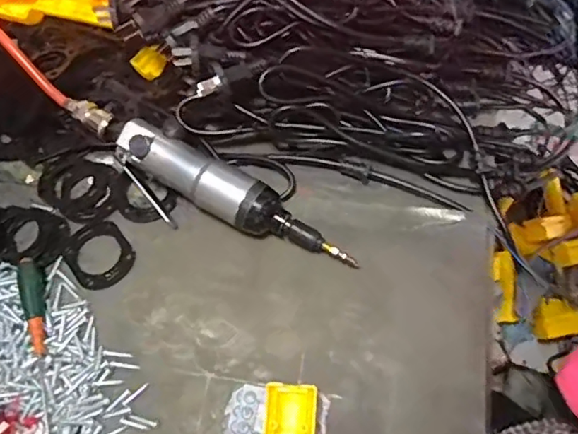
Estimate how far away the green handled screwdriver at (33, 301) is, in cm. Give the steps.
Edges: (27, 258), (43, 355)
True size across the line of sight ~ 7.5 cm
Apparent size = sqrt((43 - 27)**2 + (355 - 258)**2) = 98 px
Focal length ~ 540 px
Distance = focal length * true size / apparent size = 540 * 7.5 / 98 = 41.3 cm
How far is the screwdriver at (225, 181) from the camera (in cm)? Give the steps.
Edges: (69, 110), (355, 260)
True size across the line of sight ~ 26.2 cm
Apparent size = sqrt((355 - 69)**2 + (260 - 110)**2) = 323 px
Distance = focal length * true size / apparent size = 540 * 26.2 / 323 = 43.8 cm
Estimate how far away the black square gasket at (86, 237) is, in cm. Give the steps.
Edges: (81, 228), (117, 283)
True size across the line of sight ~ 5.4 cm
Apparent size = sqrt((117 - 81)**2 + (283 - 228)**2) = 66 px
Distance = focal length * true size / apparent size = 540 * 5.4 / 66 = 44.2 cm
